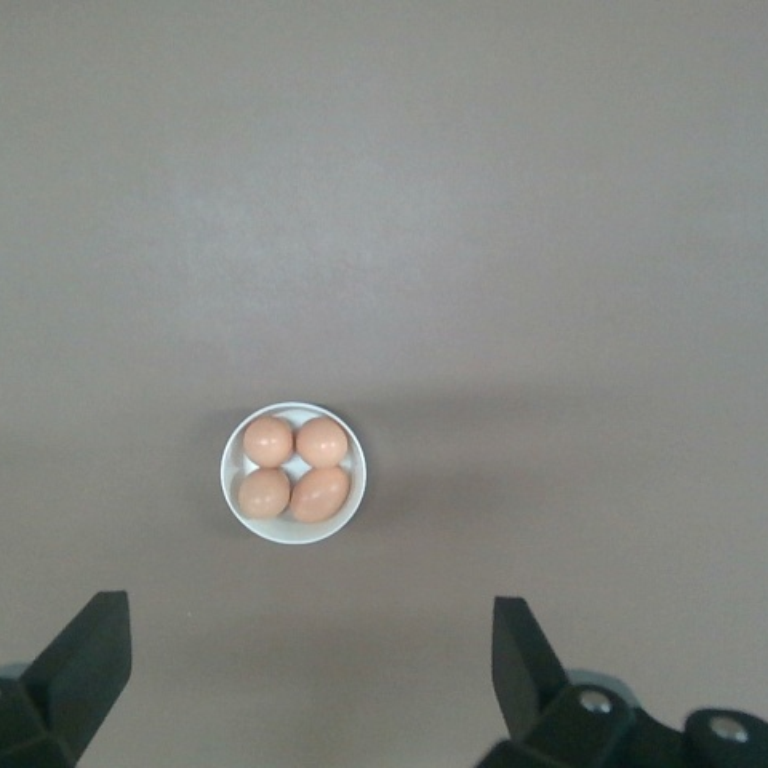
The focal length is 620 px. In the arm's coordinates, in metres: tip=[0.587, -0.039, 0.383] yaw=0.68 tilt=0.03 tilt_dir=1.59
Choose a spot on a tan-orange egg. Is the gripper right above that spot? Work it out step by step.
Tan-orange egg: at (324, 444)
Where the gripper would land: (333, 419)
Error right in the picture ~ -0.008 m
Error up in the picture ~ -0.018 m
Picture right, in the arm's axes = (cos(yaw), sin(yaw)) = (cos(0.68), sin(0.68)) = (0.778, 0.629)
Picture up, in the arm's axes = (-sin(yaw), cos(yaw)) = (-0.629, 0.778)
Move = error right * picture right + error up * picture up = -0.008 * (0.778, 0.629) + (-0.018) * (-0.629, 0.778) = (0.005, -0.019) m
New position = tip + move = (0.587, -0.039) + (0.005, -0.019) = (0.592, -0.058) m
Distance to move = sqrt(0.005**2 + (-0.019)**2) = 0.01965 m
Lined up (within 0.02 m)? 0.01965 < 0.02, so yes
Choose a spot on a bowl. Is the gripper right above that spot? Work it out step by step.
Bowl: at (280, 528)
Where the gripper would land: (333, 419)
Error right in the picture ~ -0.047 m
Error up in the picture ~ -0.092 m
Picture right, in the arm's axes = (cos(yaw), sin(yaw)) = (cos(0.68), sin(0.68)) = (0.778, 0.629)
Picture up, in the arm's axes = (-sin(yaw), cos(yaw)) = (-0.629, 0.778)
Move = error right * picture right + error up * picture up = -0.047 * (0.778, 0.629) + (-0.092) * (-0.629, 0.778) = (0.021, -0.101) m
New position = tip + move = (0.587, -0.039) + (0.021, -0.101) = (0.608, -0.140) m
Distance to move = sqrt(0.021**2 + (-0.101)**2) = 0.103 m
Lined up (within 0.02 m)? 0.103 >= 0.02, so no
